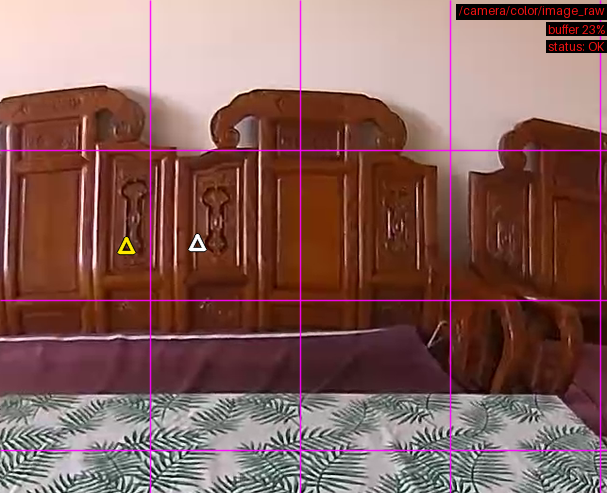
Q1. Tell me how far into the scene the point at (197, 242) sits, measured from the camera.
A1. Looks like 5.0 feet.

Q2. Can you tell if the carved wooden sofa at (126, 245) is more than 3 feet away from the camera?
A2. yes

